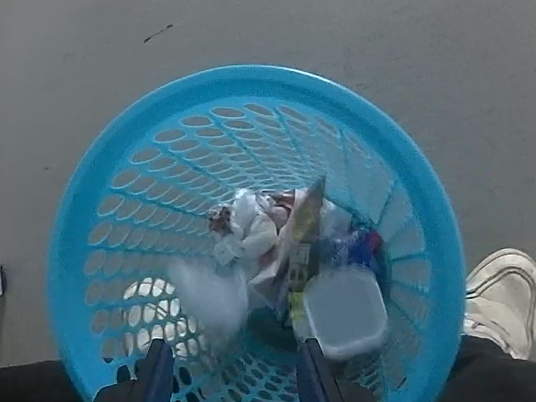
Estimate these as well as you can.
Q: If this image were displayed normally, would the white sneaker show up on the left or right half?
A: right
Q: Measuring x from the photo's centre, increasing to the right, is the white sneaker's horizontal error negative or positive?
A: positive
